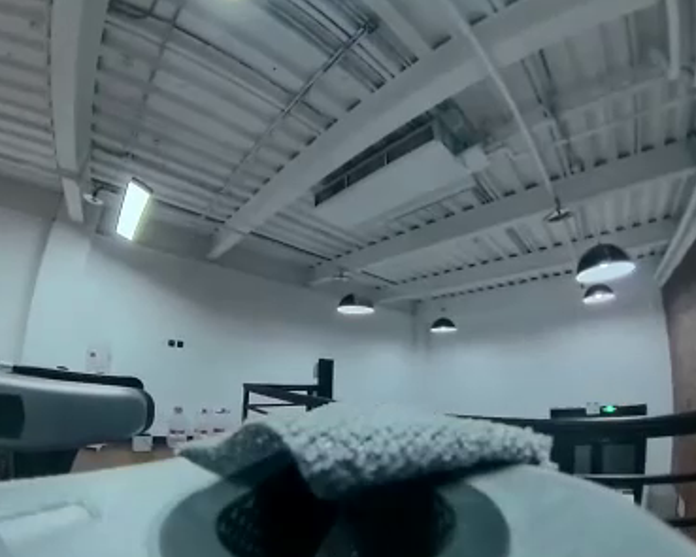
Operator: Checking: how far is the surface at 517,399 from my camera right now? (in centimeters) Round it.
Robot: about 524 centimeters
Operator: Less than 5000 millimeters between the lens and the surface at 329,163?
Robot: yes
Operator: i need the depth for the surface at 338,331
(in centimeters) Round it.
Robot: about 568 centimeters
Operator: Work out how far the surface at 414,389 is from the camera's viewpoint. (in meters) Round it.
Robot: about 6.79 meters
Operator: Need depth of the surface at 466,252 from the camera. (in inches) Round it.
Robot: about 180 inches
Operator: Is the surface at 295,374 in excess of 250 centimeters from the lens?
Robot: yes
